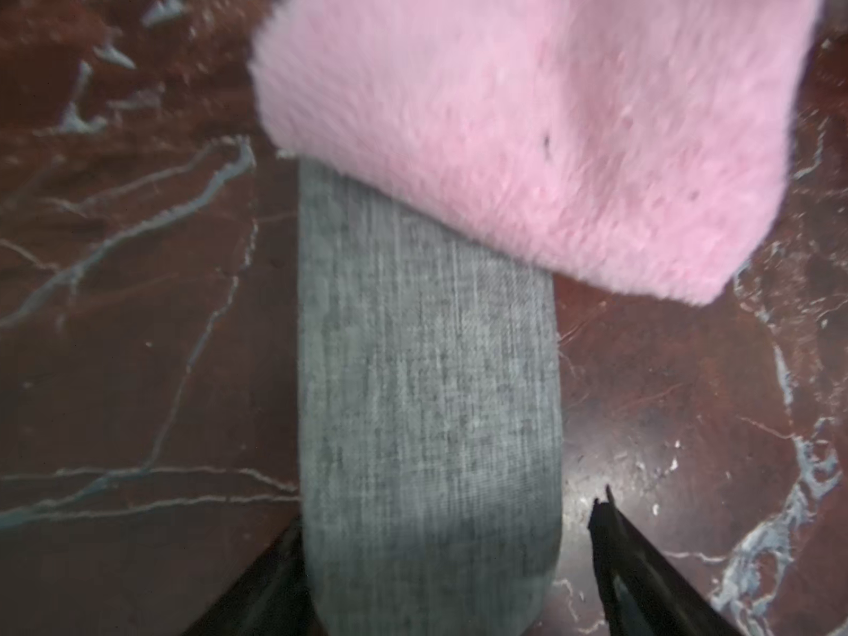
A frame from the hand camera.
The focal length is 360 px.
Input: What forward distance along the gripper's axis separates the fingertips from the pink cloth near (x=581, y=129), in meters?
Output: approx. 0.013 meters
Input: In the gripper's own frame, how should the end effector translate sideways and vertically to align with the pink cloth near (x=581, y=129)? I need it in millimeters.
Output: 23 millimeters to the right, then 87 millimeters up
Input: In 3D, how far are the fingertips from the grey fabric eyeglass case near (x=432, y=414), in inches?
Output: approx. 1.5 inches
